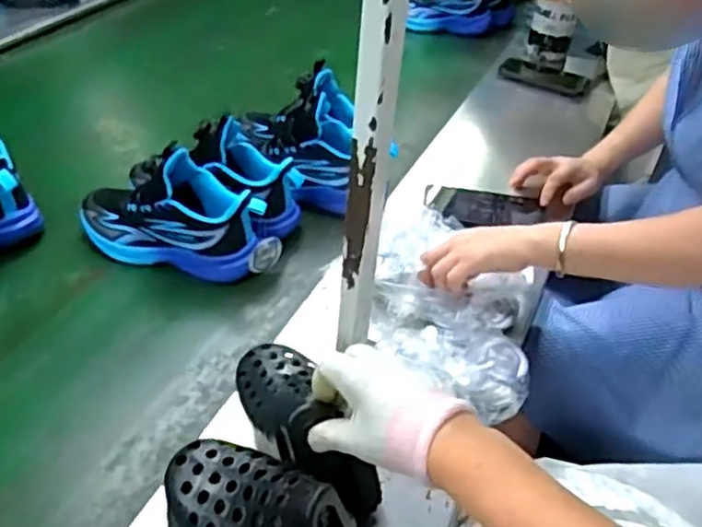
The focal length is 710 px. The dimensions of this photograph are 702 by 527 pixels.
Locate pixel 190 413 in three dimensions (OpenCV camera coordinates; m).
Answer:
(-0.160, 0.149, 0.709)

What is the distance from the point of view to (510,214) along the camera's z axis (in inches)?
39.80

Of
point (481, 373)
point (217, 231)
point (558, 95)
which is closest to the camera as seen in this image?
point (481, 373)

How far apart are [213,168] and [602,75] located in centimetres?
89.8

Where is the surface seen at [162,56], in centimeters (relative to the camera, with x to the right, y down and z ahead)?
(-37.9, -41.6, 143.6)

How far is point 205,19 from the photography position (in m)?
1.546

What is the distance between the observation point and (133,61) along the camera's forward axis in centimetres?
141.0

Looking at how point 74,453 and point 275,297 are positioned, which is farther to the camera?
point 275,297

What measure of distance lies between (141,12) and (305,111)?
78.5 cm

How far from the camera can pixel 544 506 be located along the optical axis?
1.332 feet

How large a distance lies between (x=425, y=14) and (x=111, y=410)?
3.789ft

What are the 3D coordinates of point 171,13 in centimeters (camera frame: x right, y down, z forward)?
(-38.8, -54.2, 154.9)

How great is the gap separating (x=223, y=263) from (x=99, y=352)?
17.2 centimetres

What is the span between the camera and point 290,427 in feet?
1.737

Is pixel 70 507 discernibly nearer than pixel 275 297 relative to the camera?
Yes

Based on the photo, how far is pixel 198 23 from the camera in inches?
60.34

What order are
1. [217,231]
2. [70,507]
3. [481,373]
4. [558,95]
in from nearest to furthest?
[70,507] < [481,373] < [217,231] < [558,95]

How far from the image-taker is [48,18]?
142.8cm

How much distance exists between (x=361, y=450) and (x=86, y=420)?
13.33 inches

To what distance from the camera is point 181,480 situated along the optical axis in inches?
20.23

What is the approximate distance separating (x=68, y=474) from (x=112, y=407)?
80 millimetres

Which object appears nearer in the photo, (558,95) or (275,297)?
(275,297)

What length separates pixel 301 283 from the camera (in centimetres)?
88.1
